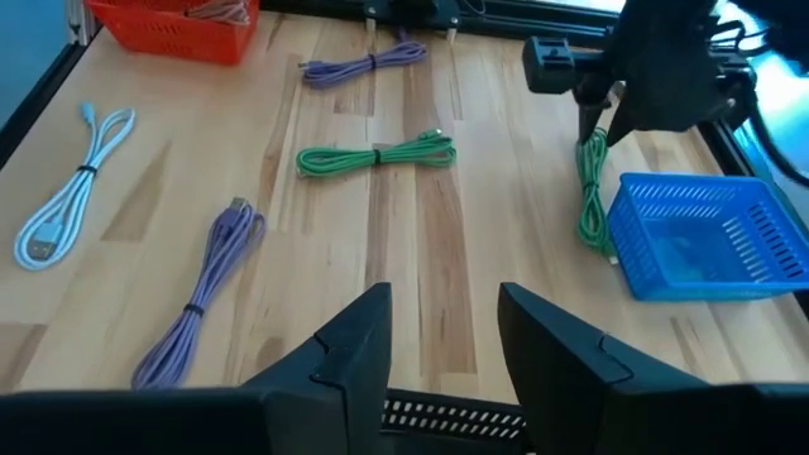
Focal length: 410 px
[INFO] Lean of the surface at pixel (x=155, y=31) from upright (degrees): 4
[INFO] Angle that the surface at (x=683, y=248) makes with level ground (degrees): 3
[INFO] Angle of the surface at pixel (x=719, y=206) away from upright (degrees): 12
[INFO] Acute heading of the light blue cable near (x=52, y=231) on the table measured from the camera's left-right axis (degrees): 88
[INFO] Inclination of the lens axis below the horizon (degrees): 56
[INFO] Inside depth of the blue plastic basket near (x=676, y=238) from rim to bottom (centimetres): 5.6
